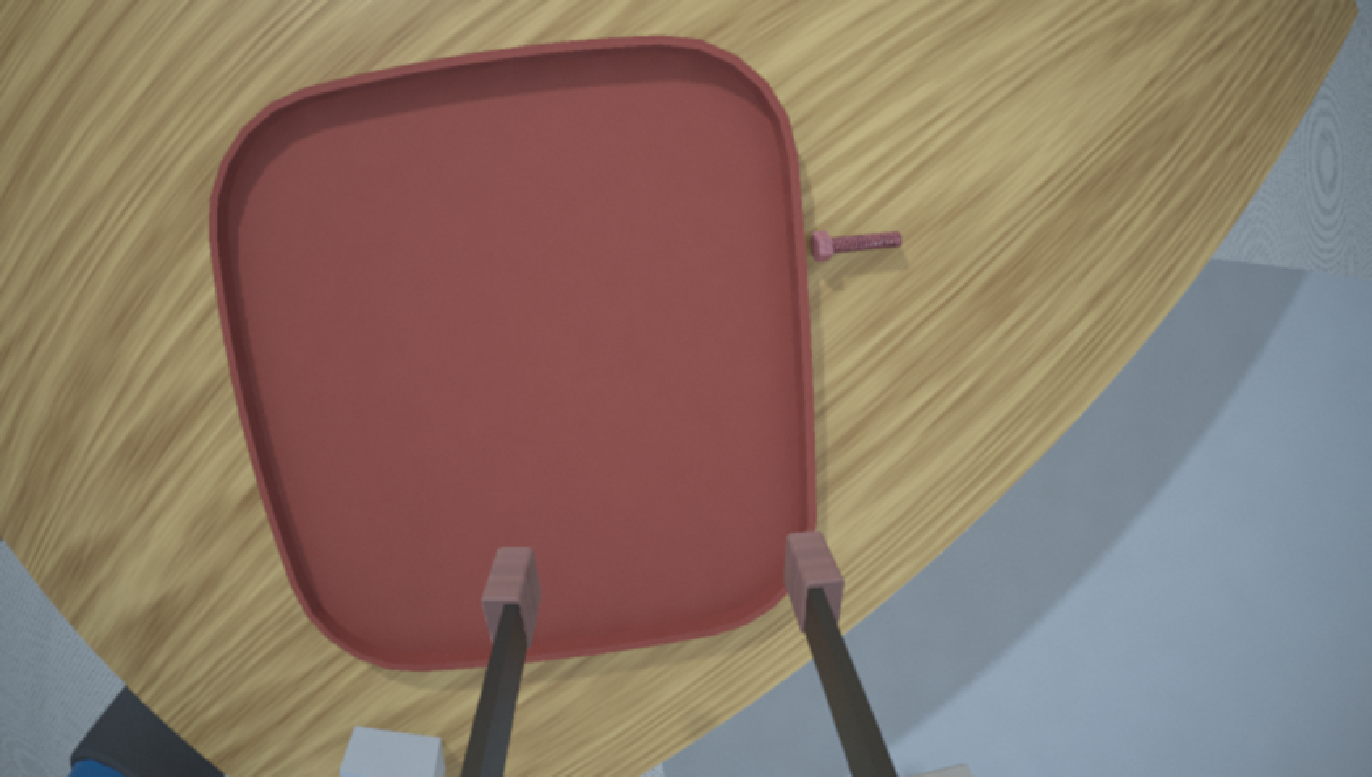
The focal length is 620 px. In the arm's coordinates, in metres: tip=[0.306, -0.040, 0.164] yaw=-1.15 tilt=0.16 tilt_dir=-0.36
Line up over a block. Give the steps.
Block: at (392, 755)
Going straight down, the gripper lands at: (633, 467)
Gap right in the picture ~ -0.116 m
Gap up in the picture ~ -0.122 m
Picture right, in the arm's axes = (cos(yaw), sin(yaw)) = (cos(-1.15), sin(-1.15)) = (0.408, -0.913)
Picture up, in the arm's axes = (-sin(yaw), cos(yaw)) = (0.913, 0.408)
Move = gap right * picture right + gap up * picture up = -0.116 * (0.408, -0.913) + (-0.122) * (0.913, 0.408) = (-0.159, 0.056) m
Goal = tip + move = (0.306, -0.040) + (-0.159, 0.056) = (0.147, 0.016) m
Length of the move = sqrt((-0.159)**2 + 0.056**2) = 0.169 m
Lined up before moving (within 0.02 m)? 0.169 >= 0.02, so no
